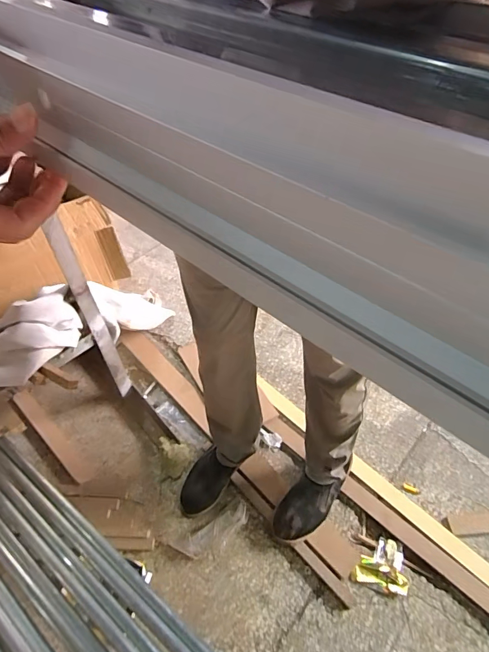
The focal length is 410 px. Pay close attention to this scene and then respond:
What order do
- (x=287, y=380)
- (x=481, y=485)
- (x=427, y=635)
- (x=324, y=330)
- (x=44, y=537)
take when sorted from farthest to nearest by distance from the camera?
(x=287, y=380) > (x=481, y=485) > (x=427, y=635) > (x=44, y=537) > (x=324, y=330)

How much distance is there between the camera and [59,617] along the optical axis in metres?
0.596

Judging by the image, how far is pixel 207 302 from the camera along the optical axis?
58.6 cm

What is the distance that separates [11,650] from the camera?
563 mm

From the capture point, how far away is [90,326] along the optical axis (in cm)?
95.9

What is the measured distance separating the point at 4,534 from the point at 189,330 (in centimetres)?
79.4

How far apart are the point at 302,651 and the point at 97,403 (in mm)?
780

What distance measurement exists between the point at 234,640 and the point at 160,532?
0.875 feet

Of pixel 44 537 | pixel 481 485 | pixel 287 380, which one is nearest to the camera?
pixel 44 537

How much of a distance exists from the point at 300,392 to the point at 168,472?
42.9 cm

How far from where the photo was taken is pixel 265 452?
1073 mm

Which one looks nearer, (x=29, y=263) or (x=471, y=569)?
(x=471, y=569)

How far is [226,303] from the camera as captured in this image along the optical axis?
0.598 m

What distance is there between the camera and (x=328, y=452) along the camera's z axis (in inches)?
34.11

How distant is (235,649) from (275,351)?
762 mm

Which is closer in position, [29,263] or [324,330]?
[324,330]

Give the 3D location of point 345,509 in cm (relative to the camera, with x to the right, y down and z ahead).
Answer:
(24.2, 44.1, 97.8)

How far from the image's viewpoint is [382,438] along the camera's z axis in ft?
3.592

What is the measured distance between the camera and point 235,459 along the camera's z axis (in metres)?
0.964

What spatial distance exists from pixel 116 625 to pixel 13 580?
179 millimetres

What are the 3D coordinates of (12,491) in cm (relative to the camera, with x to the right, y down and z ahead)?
(-41.0, 29.2, 71.8)

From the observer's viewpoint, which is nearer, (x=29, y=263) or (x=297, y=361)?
(x=29, y=263)

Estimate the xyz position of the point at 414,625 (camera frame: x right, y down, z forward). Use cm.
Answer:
(34.6, 61.0, 82.8)
